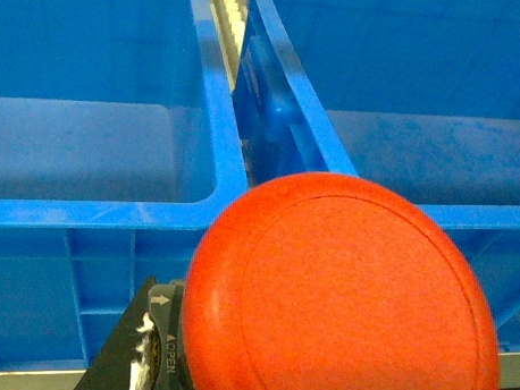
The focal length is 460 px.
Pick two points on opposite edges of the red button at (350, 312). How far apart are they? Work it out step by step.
True size ≈ 4.1 cm
Edges: (183, 312), (491, 312)
Apparent size = 491 - 183 = 308 px
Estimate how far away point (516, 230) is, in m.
0.230
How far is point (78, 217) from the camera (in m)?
0.188
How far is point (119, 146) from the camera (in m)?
0.466
